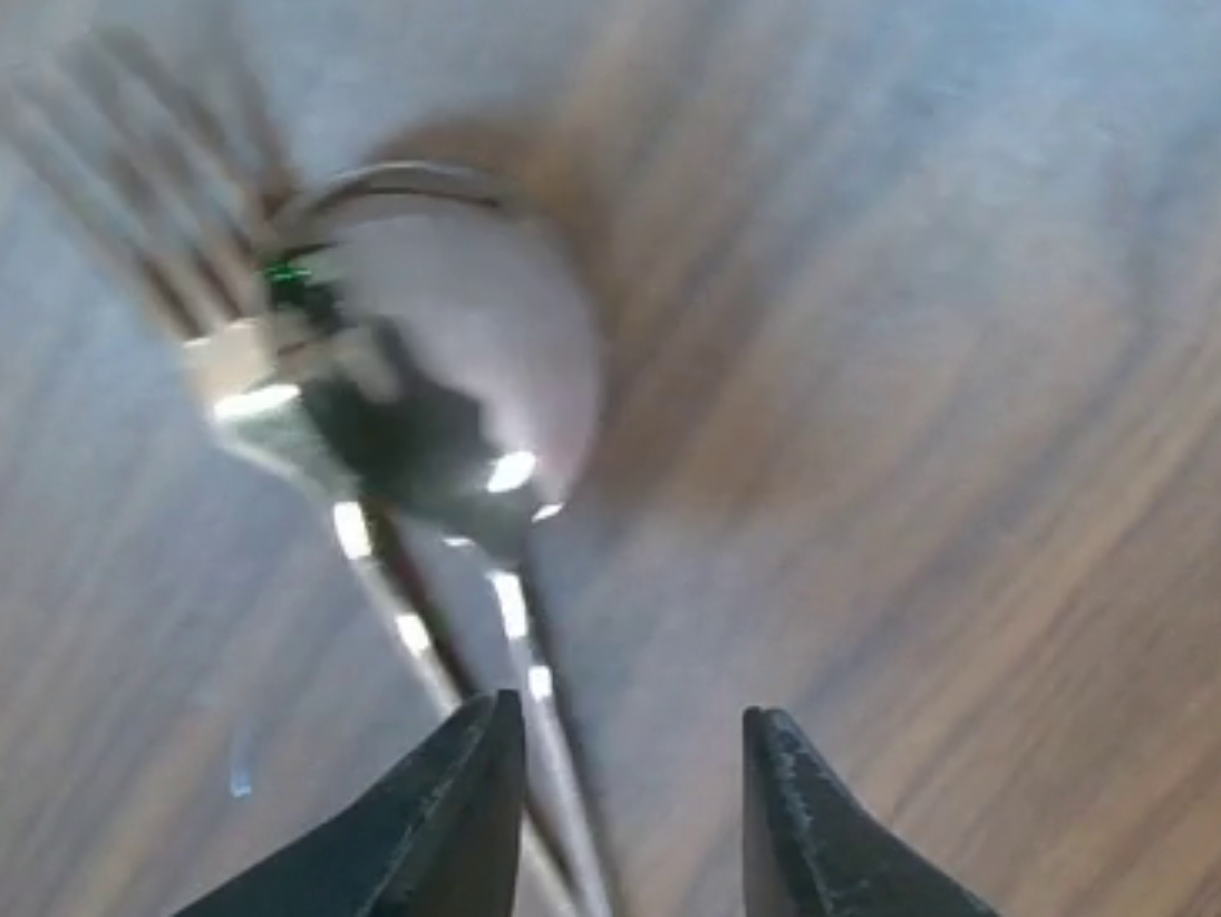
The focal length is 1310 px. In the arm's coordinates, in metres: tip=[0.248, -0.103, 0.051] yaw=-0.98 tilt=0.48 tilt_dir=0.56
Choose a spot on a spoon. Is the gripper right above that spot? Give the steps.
Spoon: pixel (429, 316)
Spot straight below the gripper: (634, 587)
Error right in the image ≈ -0.022 m
Error up in the image ≈ 0.044 m
Image right, in the arm's axes = (cos(yaw), sin(yaw)) = (cos(-0.98), sin(-0.98)) = (0.557, -0.830)
Image up, in the arm's axes = (-sin(yaw), cos(yaw)) = (0.830, 0.557)
Move = error right × image right + error up × image up = -0.022 × (0.557, -0.830) + 0.044 × (0.830, 0.557) = (0.024, 0.043) m
Target = tip + move = (0.248, -0.103) + (0.024, 0.043) = (0.272, -0.060) m
Length of the move = √(0.024² + 0.043²) = 0.049 m
Lined up (within 0.02 m)? 0.049 ≥ 0.02, so no
